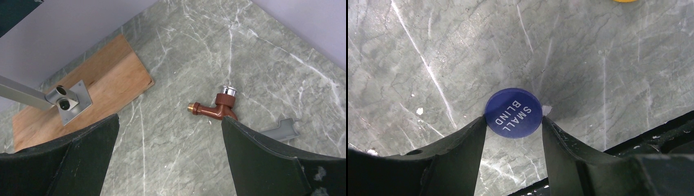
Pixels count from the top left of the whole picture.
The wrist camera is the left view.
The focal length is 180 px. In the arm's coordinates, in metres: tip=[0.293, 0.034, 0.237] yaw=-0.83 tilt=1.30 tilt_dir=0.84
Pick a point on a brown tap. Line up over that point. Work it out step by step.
Brown tap: pixel (216, 106)
Spot straight below the gripper: (213, 151)
Gap right in the image ~ 0.016 m
Gap up in the image ~ 0.081 m
Image right, in the arm's axes = (cos(yaw), sin(yaw)) = (cos(-0.83), sin(-0.83)) = (0.675, -0.738)
Image up, in the arm's axes = (-sin(yaw), cos(yaw)) = (0.738, 0.675)
Move = gap right * image right + gap up * image up = 0.016 * (0.675, -0.738) + 0.081 * (0.738, 0.675) = (0.071, 0.043) m
Goal = tip + move = (0.293, 0.034) + (0.071, 0.043) = (0.364, 0.077) m
Length of the move = sqrt(0.071**2 + 0.043**2) = 0.083 m
Lined up before the move (within 0.02 m)? 0.083 >= 0.02, so no
